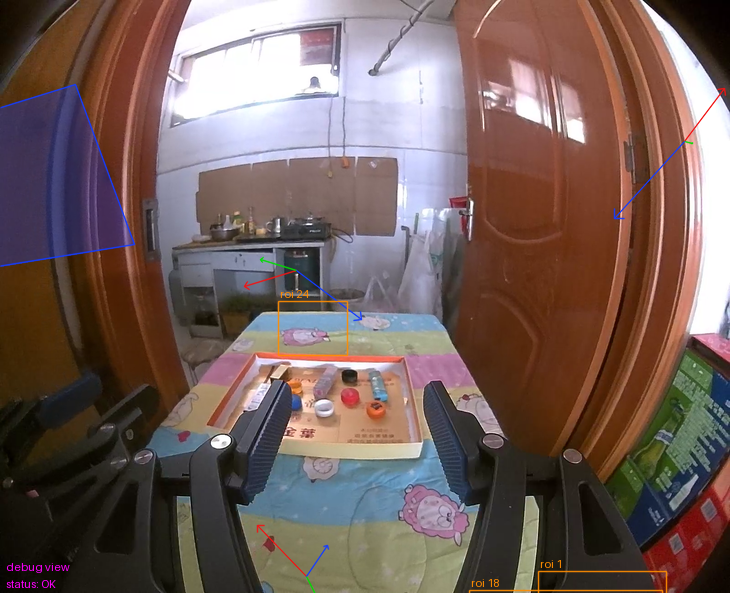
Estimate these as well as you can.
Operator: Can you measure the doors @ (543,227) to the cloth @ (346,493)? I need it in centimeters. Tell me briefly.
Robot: Roughly 72.1 cm in a straight line.
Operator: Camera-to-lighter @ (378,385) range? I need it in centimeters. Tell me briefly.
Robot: That's 47.3 cm.
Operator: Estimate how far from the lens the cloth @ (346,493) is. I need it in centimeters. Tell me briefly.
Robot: Roughly 28.3 cm.
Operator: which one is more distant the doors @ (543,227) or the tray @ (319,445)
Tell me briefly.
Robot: The doors are farther.
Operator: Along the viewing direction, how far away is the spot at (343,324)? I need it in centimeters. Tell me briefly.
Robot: Roughly 75.9 cm from the viewpoint.
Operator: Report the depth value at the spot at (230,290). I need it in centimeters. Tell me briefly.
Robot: 209.0 cm or so.
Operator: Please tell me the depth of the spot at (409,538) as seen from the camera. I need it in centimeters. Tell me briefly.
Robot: That's 22.2 cm.
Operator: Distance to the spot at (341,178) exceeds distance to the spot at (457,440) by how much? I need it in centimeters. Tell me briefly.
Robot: About 200.2 cm.
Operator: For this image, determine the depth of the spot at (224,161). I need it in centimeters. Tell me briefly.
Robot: About 202.9 cm from the camera.
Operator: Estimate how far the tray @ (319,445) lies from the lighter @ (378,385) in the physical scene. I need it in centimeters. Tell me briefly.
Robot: They're about 17.5 cm apart.
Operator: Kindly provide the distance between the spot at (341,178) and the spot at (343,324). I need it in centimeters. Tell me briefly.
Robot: It's about 172.9 cm.
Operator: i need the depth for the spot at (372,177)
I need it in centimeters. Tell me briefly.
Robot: Somewhere near 207.6 cm.
